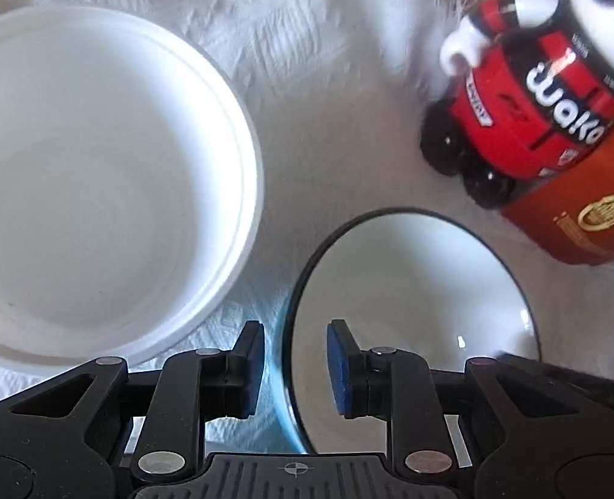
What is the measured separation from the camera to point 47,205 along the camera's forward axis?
0.201 metres

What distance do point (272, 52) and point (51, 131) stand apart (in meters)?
0.135

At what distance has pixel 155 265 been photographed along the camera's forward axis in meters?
0.219

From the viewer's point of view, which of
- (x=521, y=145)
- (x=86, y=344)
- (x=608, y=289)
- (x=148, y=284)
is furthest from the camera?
(x=608, y=289)

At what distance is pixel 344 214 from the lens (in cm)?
27.2

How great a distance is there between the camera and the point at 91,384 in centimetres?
8.1

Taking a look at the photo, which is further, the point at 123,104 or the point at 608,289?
the point at 608,289

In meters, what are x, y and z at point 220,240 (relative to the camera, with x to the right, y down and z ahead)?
(-0.031, -0.003, 0.162)

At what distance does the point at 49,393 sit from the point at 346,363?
0.069m

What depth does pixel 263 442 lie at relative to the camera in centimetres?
20.6

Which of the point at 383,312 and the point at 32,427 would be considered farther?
the point at 383,312

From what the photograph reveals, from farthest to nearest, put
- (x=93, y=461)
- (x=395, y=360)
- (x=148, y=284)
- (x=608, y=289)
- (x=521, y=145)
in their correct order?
(x=608, y=289) > (x=521, y=145) > (x=148, y=284) > (x=395, y=360) > (x=93, y=461)

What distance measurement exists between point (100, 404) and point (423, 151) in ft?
0.980

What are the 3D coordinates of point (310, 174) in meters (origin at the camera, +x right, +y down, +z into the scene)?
(0.002, -0.044, 0.266)

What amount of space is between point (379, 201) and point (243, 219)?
5.62 inches

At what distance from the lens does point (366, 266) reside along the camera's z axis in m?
0.186

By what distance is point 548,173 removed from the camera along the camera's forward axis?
0.903ft

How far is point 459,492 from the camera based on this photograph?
0.057 meters

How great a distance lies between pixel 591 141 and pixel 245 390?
0.255 metres

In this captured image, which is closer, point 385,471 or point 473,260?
point 385,471

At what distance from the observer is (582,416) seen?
0.068 metres

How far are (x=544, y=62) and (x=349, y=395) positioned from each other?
221mm

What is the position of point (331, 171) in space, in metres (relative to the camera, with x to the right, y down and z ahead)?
(0.015, -0.047, 0.271)
